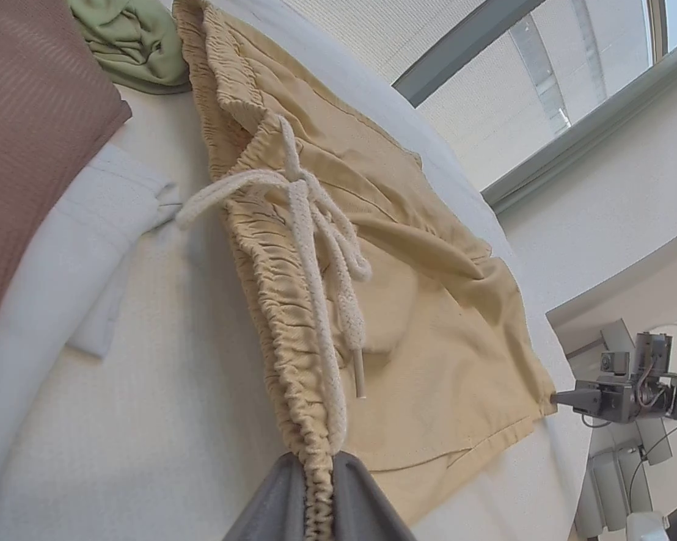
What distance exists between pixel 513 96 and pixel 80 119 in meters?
1.917

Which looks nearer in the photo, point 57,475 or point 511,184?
point 57,475

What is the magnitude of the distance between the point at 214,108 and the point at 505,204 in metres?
2.059

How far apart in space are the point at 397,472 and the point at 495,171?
2.061 m

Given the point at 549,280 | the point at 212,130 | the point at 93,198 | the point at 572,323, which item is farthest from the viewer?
the point at 572,323

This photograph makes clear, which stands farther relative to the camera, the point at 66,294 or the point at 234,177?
the point at 234,177

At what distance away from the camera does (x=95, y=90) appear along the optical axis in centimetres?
11.2

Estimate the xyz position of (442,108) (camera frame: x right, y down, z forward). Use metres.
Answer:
(0.523, -0.807, 1.453)

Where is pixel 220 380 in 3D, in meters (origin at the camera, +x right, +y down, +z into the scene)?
(-0.045, 0.042, 0.112)

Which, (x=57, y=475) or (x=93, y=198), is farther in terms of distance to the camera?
(x=93, y=198)

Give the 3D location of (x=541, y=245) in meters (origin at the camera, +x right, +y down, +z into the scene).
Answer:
(1.249, -0.169, 1.773)

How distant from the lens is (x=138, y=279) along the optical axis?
0.108 meters

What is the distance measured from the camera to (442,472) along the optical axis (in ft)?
0.536

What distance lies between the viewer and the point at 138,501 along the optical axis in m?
0.067

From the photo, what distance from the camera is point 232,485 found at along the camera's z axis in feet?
0.296

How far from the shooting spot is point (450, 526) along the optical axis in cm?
15.1

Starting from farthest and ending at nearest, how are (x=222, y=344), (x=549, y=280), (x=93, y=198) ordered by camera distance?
(x=549, y=280), (x=222, y=344), (x=93, y=198)

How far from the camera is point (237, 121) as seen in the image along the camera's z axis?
5.27 inches

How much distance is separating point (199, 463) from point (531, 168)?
2107 mm

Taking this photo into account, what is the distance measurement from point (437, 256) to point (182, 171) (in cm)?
20.9

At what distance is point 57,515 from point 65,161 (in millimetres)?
112

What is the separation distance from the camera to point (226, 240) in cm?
15.1

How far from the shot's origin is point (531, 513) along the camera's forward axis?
240 mm
